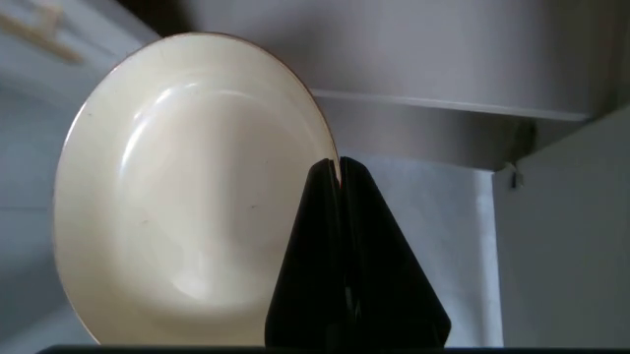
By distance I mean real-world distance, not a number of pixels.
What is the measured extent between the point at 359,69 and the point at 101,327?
330mm

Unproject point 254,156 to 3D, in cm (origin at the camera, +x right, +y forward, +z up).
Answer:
(-2.9, 15.9, 0.9)

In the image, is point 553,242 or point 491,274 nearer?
point 553,242

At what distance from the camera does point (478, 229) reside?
0.669 metres

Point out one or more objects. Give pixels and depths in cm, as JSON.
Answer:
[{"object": "plate", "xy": [187, 187], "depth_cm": 16.8}]

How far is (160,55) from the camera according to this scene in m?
0.152

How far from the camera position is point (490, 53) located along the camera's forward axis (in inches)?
13.02

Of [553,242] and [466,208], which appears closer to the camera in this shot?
[553,242]

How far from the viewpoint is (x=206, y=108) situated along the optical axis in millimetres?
165

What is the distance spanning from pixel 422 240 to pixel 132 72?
2.164 ft

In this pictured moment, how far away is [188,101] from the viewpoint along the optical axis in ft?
0.550

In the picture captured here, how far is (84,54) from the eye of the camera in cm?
32.8

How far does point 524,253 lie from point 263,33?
1.467 feet

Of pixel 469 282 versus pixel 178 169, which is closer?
pixel 178 169

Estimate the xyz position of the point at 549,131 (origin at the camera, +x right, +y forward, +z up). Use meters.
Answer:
(0.293, 0.398, 0.054)

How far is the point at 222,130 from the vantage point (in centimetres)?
16.3

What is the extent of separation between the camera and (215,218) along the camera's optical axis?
164 millimetres

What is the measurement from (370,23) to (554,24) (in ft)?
0.597
